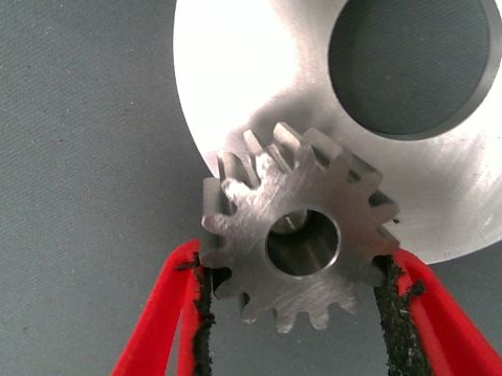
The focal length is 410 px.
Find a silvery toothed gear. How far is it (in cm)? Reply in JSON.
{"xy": [301, 197], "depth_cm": 7.8}
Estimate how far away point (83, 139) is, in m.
0.12
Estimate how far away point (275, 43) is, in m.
0.11
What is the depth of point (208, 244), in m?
0.08
